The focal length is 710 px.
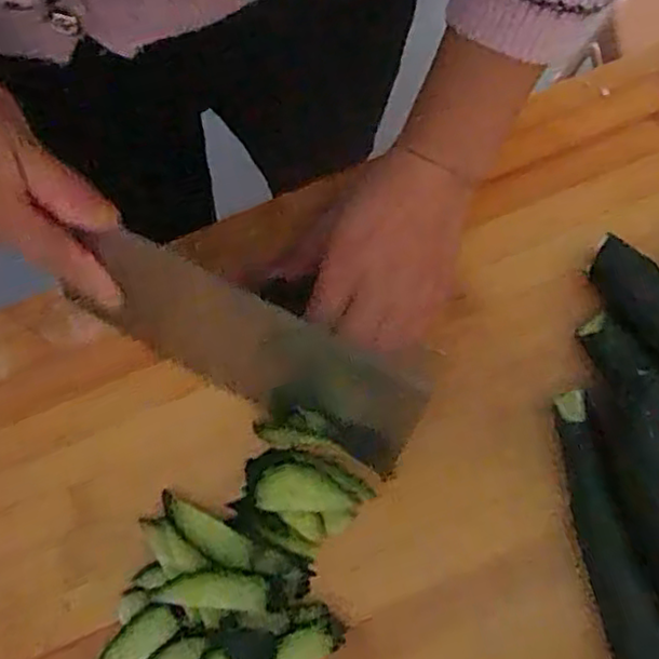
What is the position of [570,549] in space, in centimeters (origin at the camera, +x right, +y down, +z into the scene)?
(11.8, 10.2, 36.5)

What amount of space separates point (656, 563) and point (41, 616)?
0.943 ft

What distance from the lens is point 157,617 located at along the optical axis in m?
0.37

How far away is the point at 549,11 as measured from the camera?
28.4 cm

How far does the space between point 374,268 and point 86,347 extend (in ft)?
0.56

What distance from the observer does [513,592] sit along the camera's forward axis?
37.0 cm

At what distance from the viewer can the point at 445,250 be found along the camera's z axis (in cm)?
35.6

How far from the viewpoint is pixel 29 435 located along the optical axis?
0.40m

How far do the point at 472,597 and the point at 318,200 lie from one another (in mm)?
213

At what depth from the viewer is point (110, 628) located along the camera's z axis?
37.5 cm

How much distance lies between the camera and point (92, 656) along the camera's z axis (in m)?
0.37

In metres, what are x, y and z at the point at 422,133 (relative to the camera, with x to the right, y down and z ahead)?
(0.048, -0.101, 0.347)

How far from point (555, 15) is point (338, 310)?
0.539 ft

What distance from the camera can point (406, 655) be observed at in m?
0.37

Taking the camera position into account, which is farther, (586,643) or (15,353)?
(15,353)

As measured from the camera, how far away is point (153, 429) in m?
0.40

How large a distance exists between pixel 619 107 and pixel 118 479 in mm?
339

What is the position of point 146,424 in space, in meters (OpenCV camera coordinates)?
(-0.094, 0.044, 0.398)
